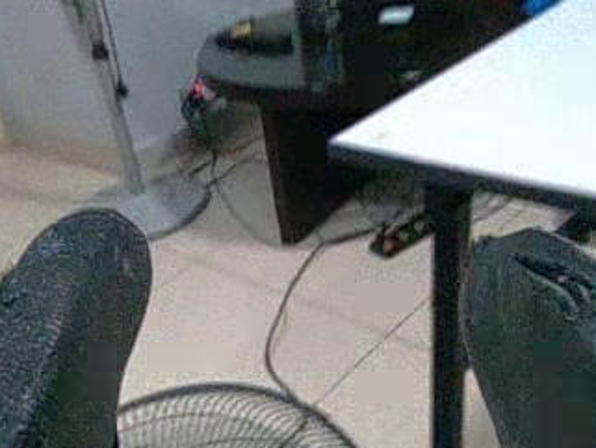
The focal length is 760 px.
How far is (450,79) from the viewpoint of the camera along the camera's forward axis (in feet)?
2.252

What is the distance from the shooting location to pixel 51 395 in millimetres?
61

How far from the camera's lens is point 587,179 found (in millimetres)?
488

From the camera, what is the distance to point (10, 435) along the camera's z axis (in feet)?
0.189

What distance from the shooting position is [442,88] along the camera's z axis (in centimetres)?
67.1

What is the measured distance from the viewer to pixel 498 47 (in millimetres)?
739

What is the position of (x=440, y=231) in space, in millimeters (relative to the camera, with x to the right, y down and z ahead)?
(113, 6, 614)

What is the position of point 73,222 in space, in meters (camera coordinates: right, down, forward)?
(-0.031, 0.000, 0.102)

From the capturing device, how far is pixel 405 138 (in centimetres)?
59.0

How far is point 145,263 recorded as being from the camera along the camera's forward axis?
110mm

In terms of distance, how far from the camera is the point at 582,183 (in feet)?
1.588
